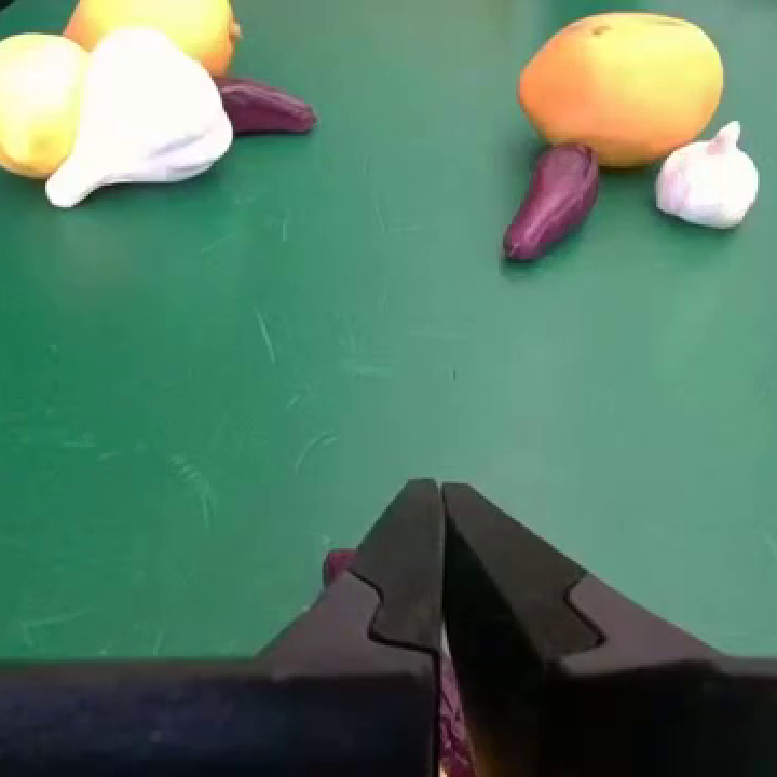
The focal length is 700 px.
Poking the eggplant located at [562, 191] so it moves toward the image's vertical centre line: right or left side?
Right
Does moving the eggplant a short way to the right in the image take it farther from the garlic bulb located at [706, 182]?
No
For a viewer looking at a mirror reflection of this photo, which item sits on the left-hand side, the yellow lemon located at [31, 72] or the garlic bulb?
The garlic bulb
